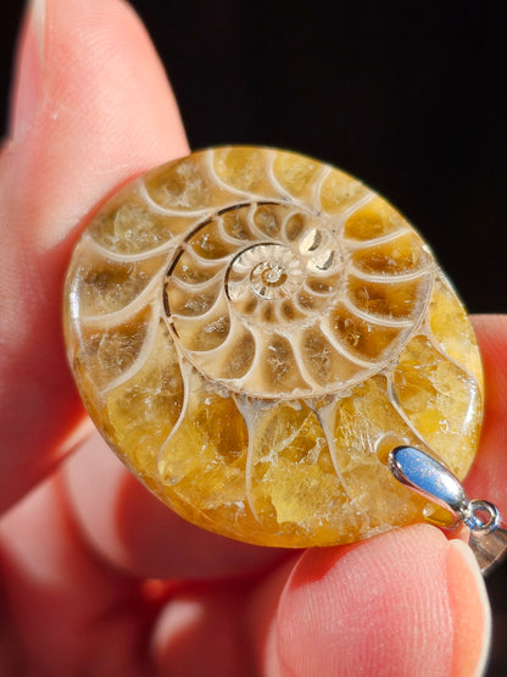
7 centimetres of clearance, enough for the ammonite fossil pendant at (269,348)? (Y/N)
Y
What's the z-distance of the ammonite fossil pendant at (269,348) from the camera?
The camera is 106 millimetres from the ammonite fossil pendant at (269,348).
